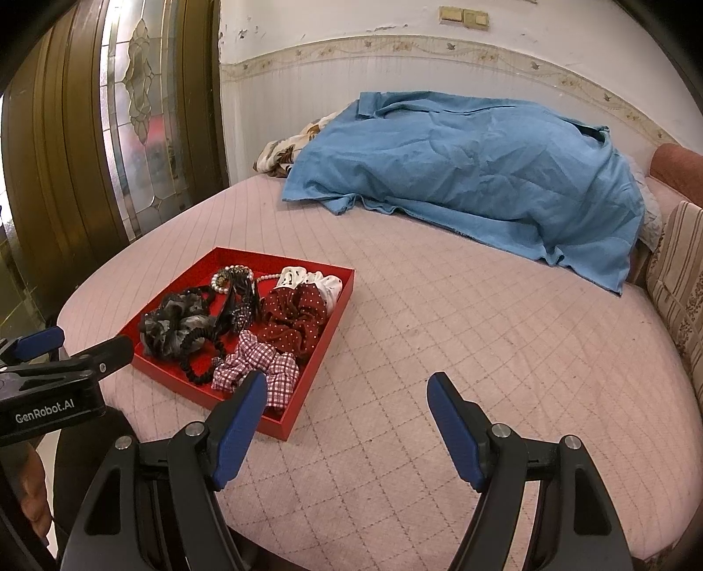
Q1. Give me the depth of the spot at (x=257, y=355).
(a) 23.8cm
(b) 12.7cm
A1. a

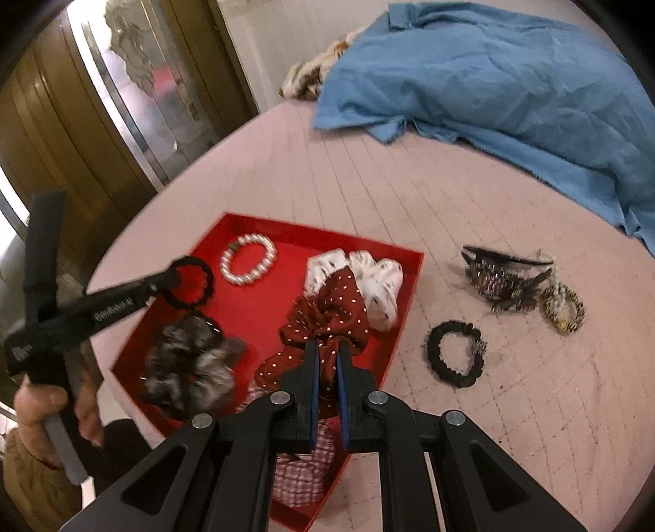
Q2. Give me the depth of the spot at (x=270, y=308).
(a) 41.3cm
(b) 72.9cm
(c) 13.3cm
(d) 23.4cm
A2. d

